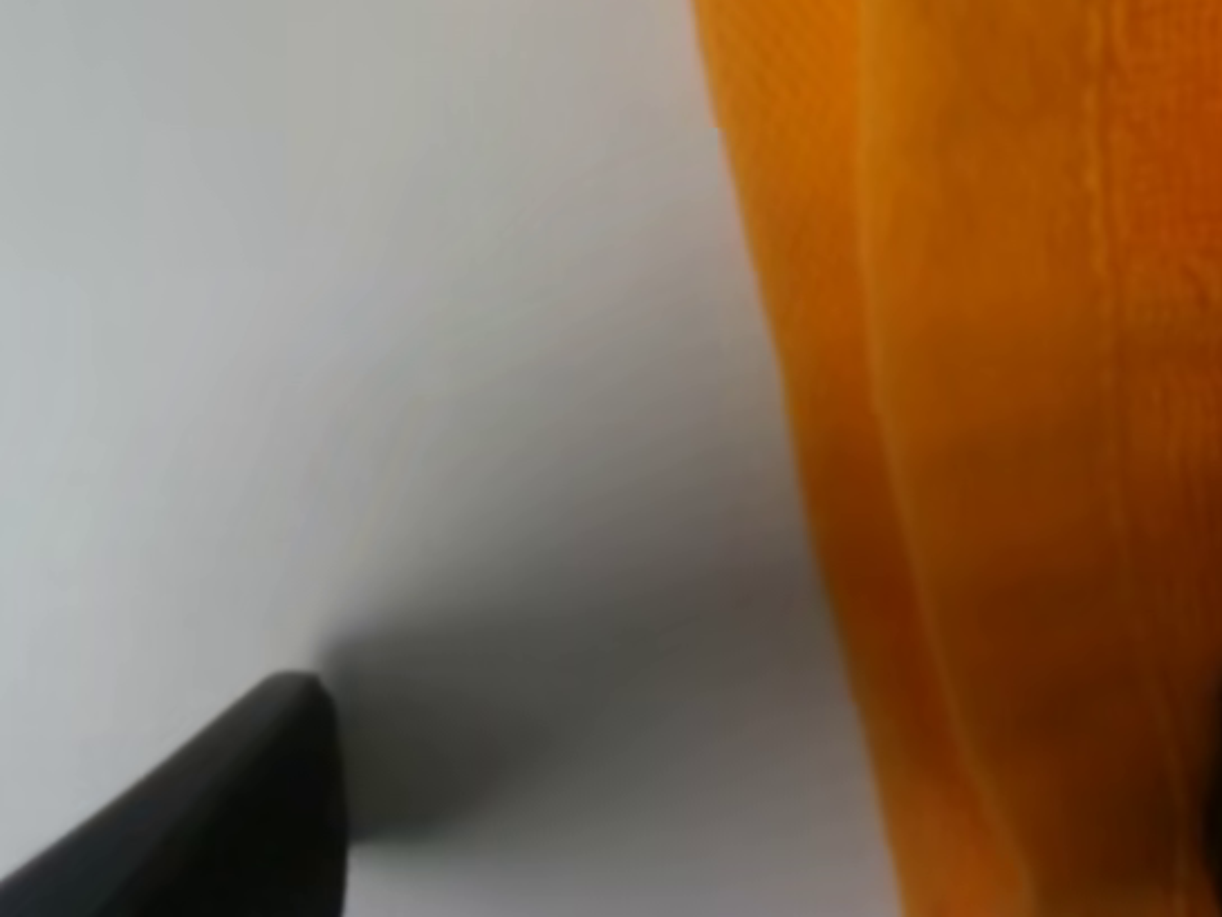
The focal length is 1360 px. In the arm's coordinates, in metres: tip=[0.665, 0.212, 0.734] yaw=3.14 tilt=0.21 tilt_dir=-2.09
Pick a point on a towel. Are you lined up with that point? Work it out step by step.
Towel: pixel (1077, 355)
Where the gripper would land: (764, 709)
Gap right in the image: about 0.024 m
Gap up in the image: about 0.035 m
Image right, in the arm's axes = (cos(yaw), sin(yaw)) = (cos(3.14), sin(3.14)) = (-1.000, 0.002)
Image up, in the arm's axes = (-sin(yaw), cos(yaw)) = (-0.002, -1.000)
Move = gap right * image right + gap up * image up = 0.024 * (-1.000, 0.002) + 0.035 * (-0.002, -1.000) = (-0.024, -0.035) m
New position = tip + move = (0.665, 0.212) + (-0.024, -0.035) = (0.641, 0.177) m
Length of the move = sqrt((-0.024)^2 + (-0.035)^2) = 0.042 m
Lined up (within 0.02 m)? 0.042 >= 0.02, so no
